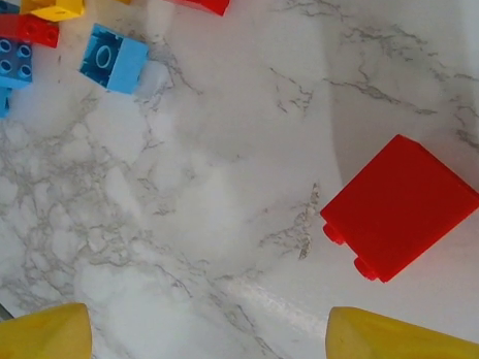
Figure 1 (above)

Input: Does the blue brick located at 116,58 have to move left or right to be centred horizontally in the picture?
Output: Right.
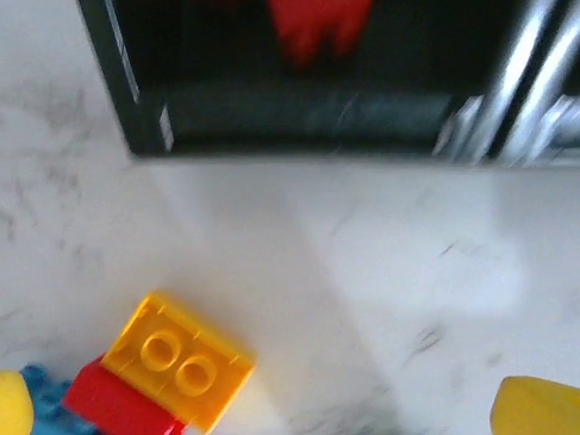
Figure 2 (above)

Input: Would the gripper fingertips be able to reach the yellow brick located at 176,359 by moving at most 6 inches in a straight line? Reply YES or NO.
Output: YES.
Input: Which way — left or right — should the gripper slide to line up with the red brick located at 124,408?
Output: Left.
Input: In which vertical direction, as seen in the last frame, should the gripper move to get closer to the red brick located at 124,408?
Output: Down.
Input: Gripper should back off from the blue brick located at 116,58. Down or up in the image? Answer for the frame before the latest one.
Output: Down.
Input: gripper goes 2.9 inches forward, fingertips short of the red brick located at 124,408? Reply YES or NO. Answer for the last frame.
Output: NO.
